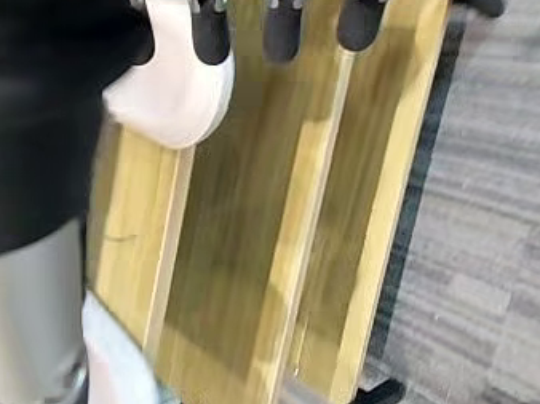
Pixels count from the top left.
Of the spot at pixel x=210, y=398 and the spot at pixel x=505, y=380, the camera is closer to the spot at pixel x=210, y=398.
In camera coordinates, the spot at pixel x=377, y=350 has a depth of 0.785 metres.
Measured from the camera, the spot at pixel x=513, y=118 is 0.661 metres away.
